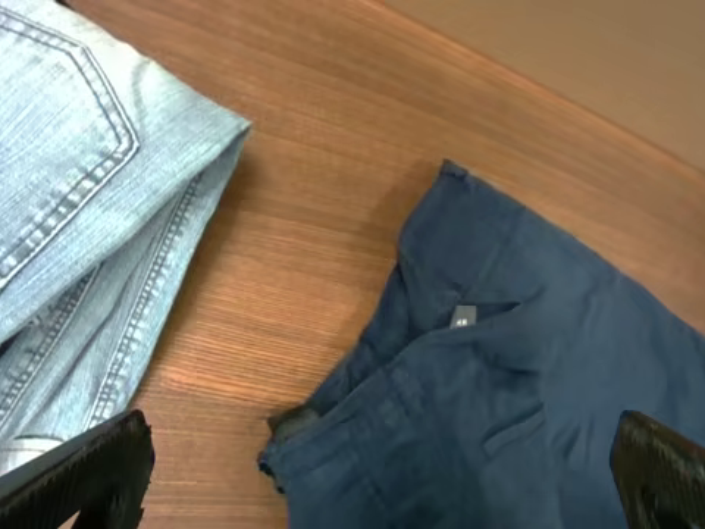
> Work out how far left or right the jeans at 77,152 is from the claw.
left by 16.3 centimeters
> Distance of the jeans at 77,152 from the lens?
25.0 centimeters
